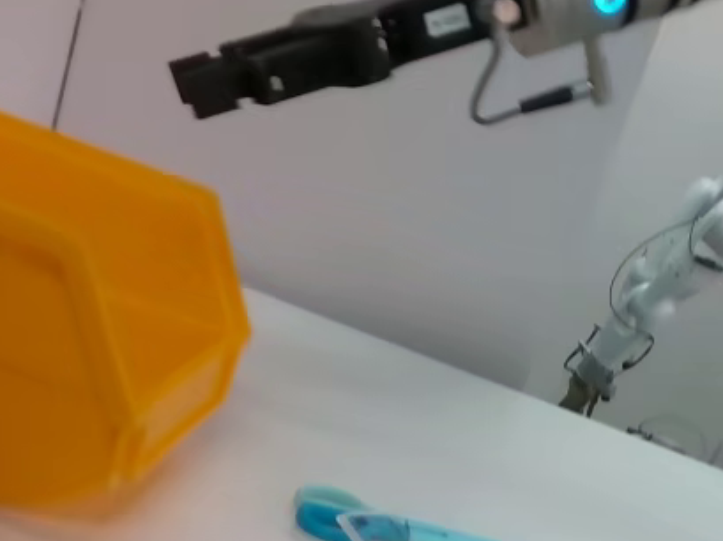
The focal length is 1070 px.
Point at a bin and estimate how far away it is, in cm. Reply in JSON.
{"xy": [60, 356], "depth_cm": 38.9}
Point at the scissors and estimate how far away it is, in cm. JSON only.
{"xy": [405, 533], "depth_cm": 50.3}
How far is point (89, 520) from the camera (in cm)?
43.3
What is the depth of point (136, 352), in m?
0.498
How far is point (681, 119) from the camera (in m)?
2.369
